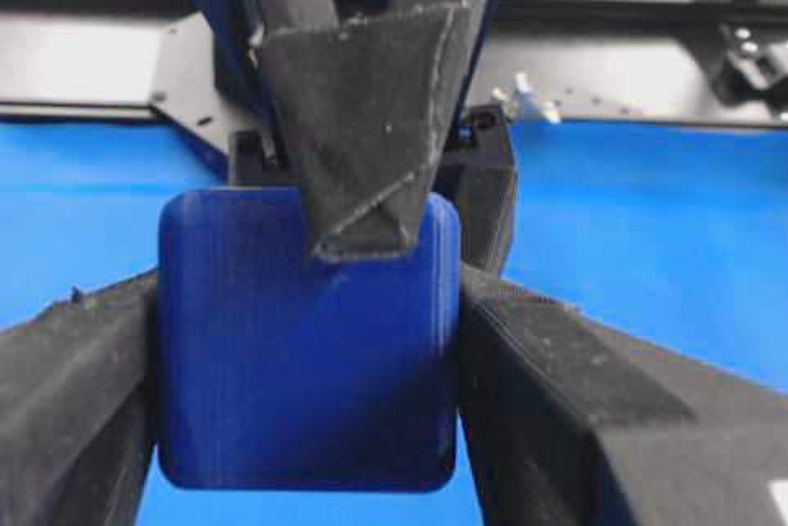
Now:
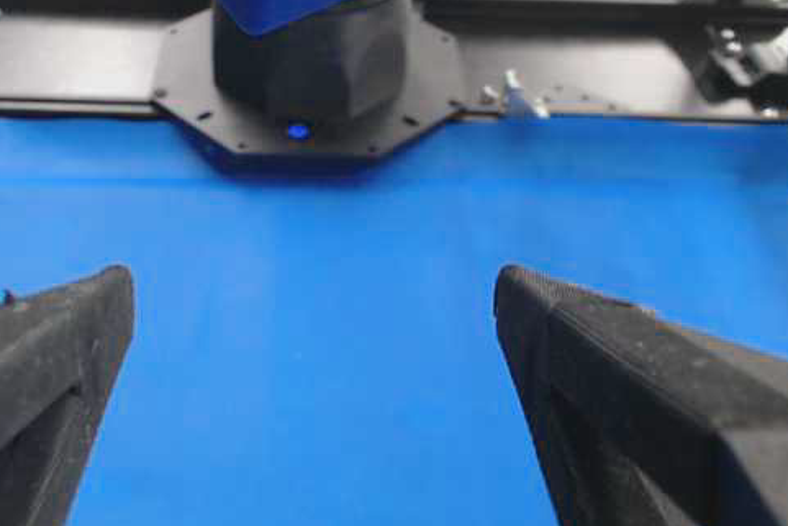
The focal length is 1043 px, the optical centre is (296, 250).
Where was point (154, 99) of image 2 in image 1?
[153, 103]
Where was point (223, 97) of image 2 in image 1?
[223, 101]
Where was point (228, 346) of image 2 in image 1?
hidden
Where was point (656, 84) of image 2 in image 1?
[669, 86]
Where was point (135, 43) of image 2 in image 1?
[133, 43]
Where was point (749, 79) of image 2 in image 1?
[766, 82]
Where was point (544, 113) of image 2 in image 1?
[556, 118]
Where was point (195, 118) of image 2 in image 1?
[195, 124]
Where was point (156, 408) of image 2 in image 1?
hidden
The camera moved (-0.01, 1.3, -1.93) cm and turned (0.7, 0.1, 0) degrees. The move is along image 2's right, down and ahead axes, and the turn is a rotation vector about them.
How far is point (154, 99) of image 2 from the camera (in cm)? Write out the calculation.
In image 1: (153, 103)
Lens distortion: small
Without the rotation = (153, 103) rotated by (-0.7, -0.1, 0) degrees = (151, 116)
Parallax in y = 116 − 99 = 17 px
Pixels from centre = 116 − 250 = -134 px
Depth = (focal length × move down − pixels from centre × move ahead) ÷ parallax = (1043 × 1.3 − (-134) × (-1.93)) ÷ 17 = (1355.9 − 258.62) ÷ 17 = 1097.28 ÷ 17 = 64.5 cm
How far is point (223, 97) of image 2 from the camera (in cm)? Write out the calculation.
In image 1: (223, 101)
Lens distortion: small
Without the rotation = (223, 101) rotated by (-0.7, -0.1, 0) degrees = (221, 114)
Parallax in y = 114 − 97 = 17 px
Pixels from centre = 114 − 250 = -136 px
Depth = (focal length × move down − pixels from centre × move ahead) ÷ parallax = (1043 × 1.3 − (-136) × (-1.93)) ÷ 17 = (1355.9 − 262.48) ÷ 17 = 1093.42 ÷ 17 = 64.3 cm
